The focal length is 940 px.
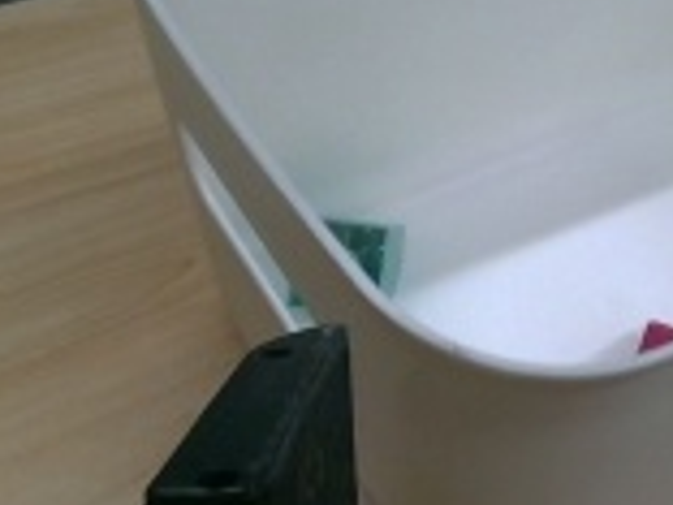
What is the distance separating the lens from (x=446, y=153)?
1.155 feet

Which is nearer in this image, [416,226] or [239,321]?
[239,321]

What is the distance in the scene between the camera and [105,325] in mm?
330

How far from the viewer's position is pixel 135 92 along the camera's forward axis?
407 millimetres

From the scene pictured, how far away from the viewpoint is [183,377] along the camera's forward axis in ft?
1.033

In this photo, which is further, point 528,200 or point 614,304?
point 528,200

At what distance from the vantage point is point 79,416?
1.008 feet

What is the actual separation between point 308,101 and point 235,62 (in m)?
0.032

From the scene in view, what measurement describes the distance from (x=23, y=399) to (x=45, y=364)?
0.045 feet

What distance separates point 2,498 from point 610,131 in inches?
10.01

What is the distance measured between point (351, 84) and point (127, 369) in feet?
0.387

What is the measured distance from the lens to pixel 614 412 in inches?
5.71

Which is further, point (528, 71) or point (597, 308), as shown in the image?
point (528, 71)

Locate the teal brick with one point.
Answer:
(368, 243)

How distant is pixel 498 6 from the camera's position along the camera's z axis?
321mm

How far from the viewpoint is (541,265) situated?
332 mm

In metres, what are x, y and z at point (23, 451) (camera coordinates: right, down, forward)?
(-0.094, 0.061, 0.301)

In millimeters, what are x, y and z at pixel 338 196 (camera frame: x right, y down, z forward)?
(2, -19, 341)
